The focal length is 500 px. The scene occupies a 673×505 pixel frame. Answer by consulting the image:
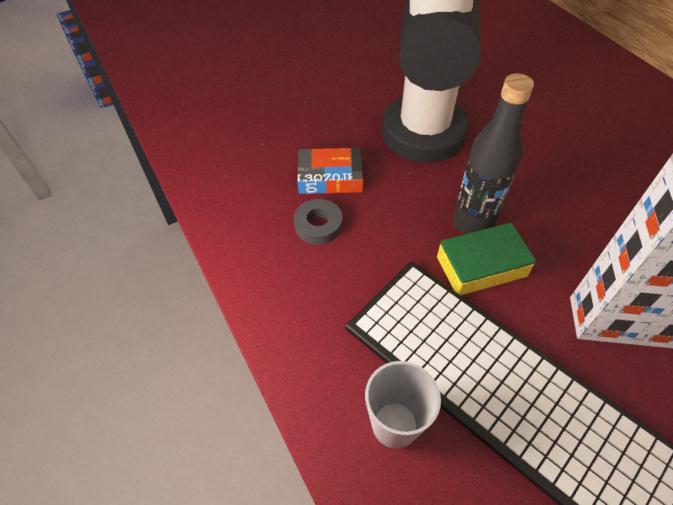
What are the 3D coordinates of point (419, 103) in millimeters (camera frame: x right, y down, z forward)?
(121, -218, 737)

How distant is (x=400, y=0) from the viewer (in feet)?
3.528

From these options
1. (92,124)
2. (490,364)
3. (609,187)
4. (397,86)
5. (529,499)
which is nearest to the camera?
(529,499)

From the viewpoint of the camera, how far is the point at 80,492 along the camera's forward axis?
1.244 meters

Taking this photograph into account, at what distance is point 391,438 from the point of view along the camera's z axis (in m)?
0.493

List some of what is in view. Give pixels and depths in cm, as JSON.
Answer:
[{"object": "sponge", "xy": [484, 258], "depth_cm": 64.0}, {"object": "cup", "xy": [401, 402], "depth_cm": 56.1}, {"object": "bottle", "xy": [494, 160], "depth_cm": 59.2}]

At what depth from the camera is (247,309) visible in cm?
64.3

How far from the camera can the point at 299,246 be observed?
2.298 ft

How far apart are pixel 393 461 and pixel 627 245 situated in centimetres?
32.8

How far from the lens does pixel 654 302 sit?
53.1 cm

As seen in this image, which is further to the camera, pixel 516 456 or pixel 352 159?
pixel 352 159

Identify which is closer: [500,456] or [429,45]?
[500,456]

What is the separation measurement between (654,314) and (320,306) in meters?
0.379

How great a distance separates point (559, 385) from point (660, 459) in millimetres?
116

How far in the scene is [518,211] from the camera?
73.1 cm

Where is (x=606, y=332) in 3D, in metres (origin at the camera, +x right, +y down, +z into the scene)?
(0.318, 0.094, 0.593)

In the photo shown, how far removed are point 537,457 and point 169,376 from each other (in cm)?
113.2

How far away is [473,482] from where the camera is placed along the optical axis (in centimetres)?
52.1
